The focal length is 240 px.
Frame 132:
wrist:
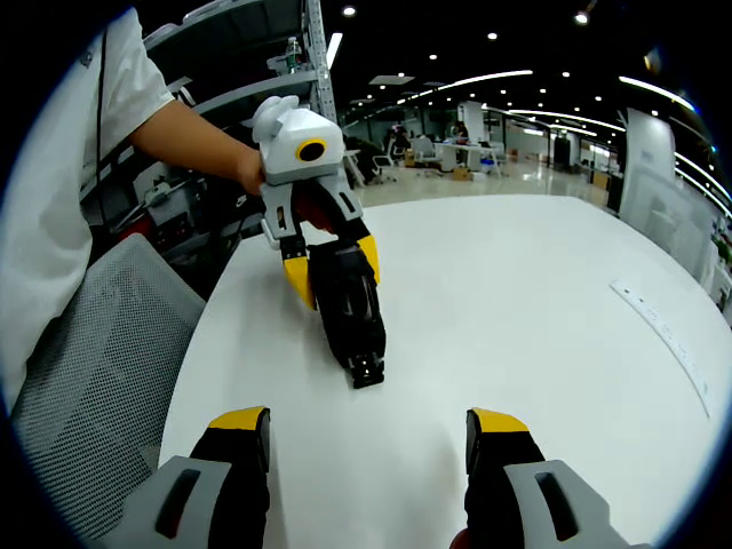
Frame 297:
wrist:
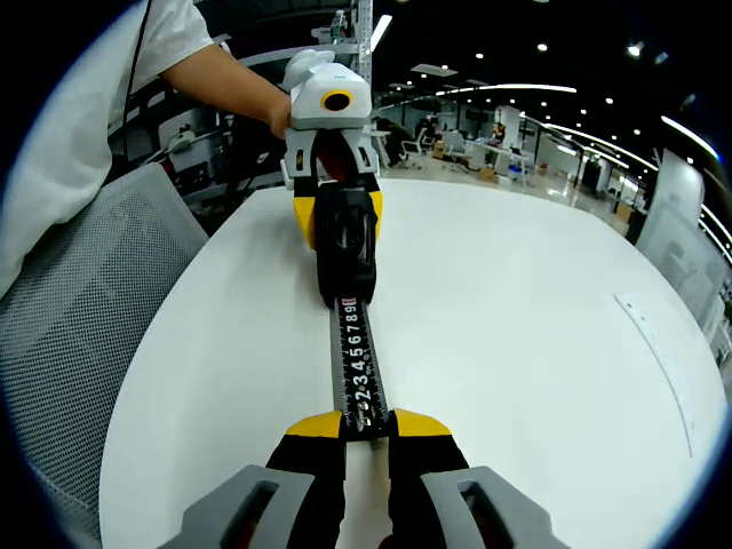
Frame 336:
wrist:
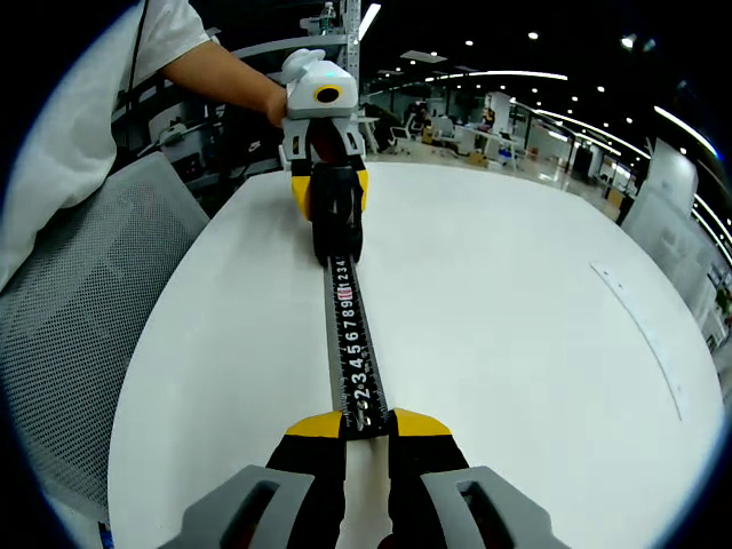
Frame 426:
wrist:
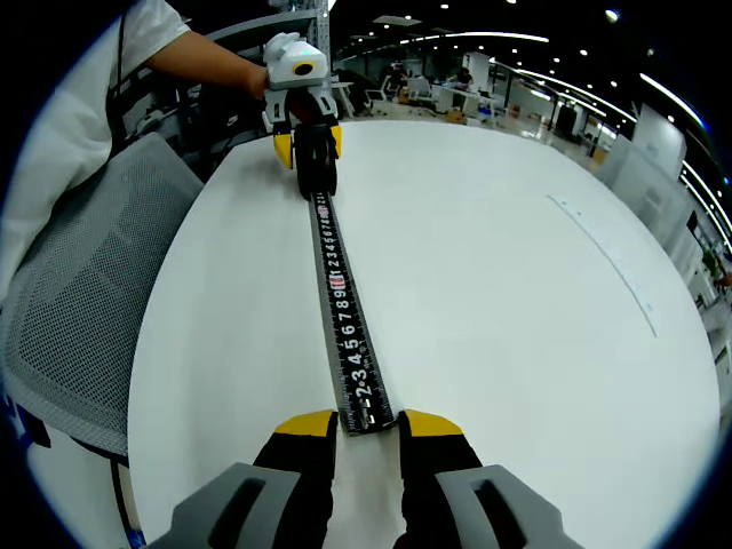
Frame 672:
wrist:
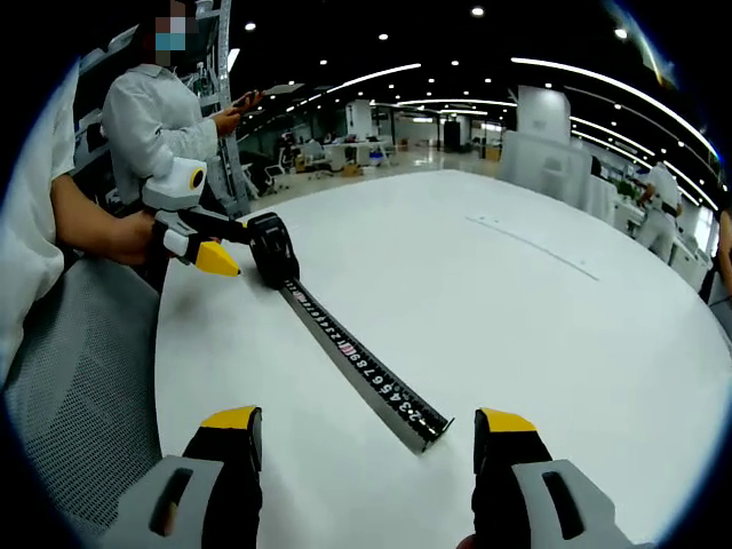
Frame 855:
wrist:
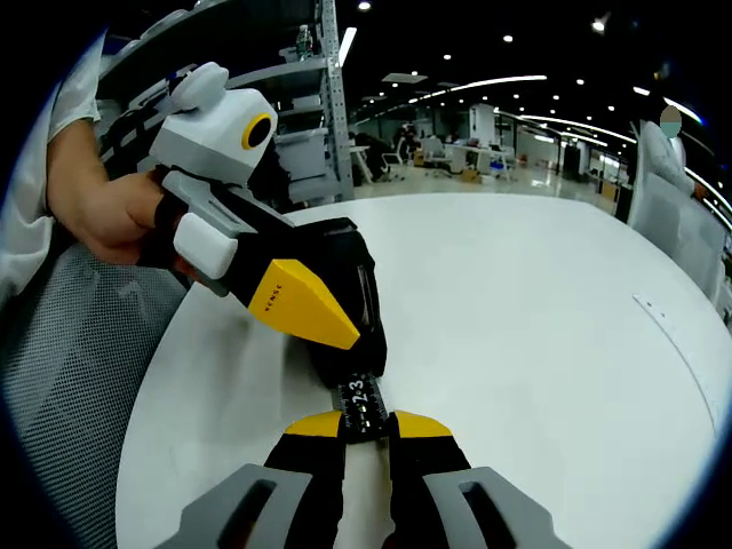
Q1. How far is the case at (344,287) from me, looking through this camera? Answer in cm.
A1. 12.7 centimetres

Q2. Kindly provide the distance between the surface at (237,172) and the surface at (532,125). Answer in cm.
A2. 652.3 centimetres

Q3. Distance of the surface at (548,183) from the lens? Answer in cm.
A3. 345.5 centimetres

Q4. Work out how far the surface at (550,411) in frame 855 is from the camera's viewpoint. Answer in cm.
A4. 10.7 centimetres

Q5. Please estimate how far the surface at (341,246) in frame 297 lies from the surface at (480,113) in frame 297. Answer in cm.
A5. 629.9 centimetres

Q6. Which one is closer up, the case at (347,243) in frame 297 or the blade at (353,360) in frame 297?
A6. the blade

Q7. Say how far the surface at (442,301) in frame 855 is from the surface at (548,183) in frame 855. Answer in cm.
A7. 518.7 centimetres

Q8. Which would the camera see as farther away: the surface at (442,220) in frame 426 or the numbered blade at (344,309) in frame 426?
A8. the surface at (442,220) in frame 426

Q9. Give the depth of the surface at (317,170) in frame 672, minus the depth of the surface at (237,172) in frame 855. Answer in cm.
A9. 446.4 centimetres

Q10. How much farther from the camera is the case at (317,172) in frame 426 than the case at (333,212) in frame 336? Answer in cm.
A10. 3.7 centimetres

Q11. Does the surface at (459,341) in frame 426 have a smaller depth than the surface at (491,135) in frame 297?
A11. yes

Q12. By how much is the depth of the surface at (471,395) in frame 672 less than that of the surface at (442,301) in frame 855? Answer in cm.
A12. 3.7 centimetres

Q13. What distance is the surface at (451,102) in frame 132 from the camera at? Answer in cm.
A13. 426.7 centimetres

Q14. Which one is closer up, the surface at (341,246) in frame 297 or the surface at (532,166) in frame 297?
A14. the surface at (341,246) in frame 297

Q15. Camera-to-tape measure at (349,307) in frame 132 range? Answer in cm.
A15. 17.0 centimetres

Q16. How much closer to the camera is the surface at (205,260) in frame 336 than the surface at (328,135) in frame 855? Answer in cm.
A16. 74.8 centimetres

